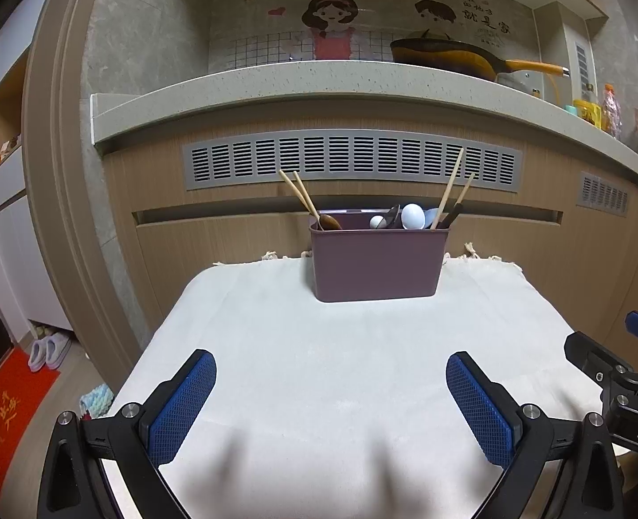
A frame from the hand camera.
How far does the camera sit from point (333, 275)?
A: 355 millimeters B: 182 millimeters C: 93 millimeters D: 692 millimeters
A: 355 millimeters
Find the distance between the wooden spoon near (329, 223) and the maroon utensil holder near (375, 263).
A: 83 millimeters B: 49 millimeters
A: 83 millimeters
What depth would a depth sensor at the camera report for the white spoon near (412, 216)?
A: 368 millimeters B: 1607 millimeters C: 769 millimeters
A: 368 millimeters
